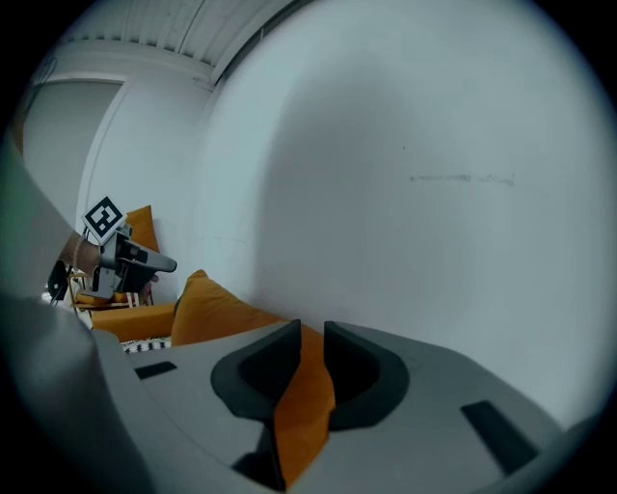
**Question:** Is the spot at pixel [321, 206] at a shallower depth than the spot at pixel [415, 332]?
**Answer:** No.

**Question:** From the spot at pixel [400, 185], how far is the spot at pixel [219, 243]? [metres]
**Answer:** Roughly 0.463 metres.

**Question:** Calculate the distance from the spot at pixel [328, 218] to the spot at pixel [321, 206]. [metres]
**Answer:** Roughly 0.018 metres.

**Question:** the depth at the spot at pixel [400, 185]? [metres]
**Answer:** Roughly 0.115 metres.

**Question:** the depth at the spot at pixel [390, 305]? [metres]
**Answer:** Roughly 0.121 metres.

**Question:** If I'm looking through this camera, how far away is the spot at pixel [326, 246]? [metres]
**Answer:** Roughly 0.166 metres.

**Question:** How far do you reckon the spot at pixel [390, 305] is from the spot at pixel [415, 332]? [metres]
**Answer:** Roughly 0.035 metres.

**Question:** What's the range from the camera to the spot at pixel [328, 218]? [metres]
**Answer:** Roughly 0.164 metres.

